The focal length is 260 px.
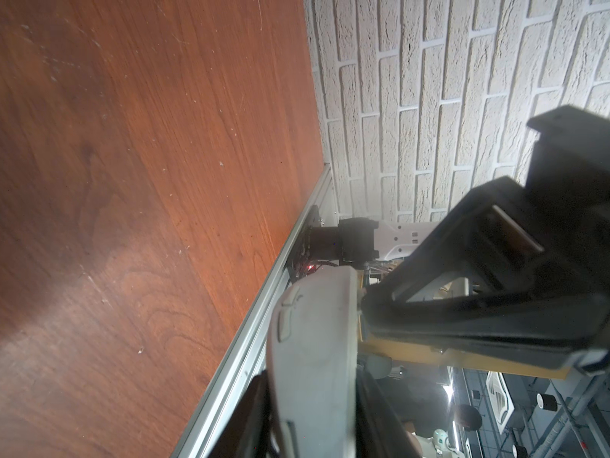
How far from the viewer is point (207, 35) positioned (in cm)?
25.8

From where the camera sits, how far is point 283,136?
43.1cm

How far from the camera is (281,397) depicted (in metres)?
0.06

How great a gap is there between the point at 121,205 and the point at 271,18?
361mm

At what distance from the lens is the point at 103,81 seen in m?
0.17

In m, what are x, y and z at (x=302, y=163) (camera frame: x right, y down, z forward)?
(-0.005, -0.122, 0.516)

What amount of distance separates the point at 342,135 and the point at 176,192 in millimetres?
557

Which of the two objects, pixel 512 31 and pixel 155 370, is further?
pixel 512 31

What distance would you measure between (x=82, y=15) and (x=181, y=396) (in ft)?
0.83

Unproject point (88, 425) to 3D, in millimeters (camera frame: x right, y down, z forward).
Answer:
(-125, 107, 149)

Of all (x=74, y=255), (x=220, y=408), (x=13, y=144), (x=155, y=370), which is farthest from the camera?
(x=220, y=408)

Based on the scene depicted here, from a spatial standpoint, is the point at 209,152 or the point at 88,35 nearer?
the point at 88,35

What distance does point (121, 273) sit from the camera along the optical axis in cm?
17.1

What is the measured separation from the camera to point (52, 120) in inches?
5.52

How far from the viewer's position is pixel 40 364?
0.13 metres

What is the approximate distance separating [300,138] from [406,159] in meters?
0.33

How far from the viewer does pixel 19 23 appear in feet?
0.43
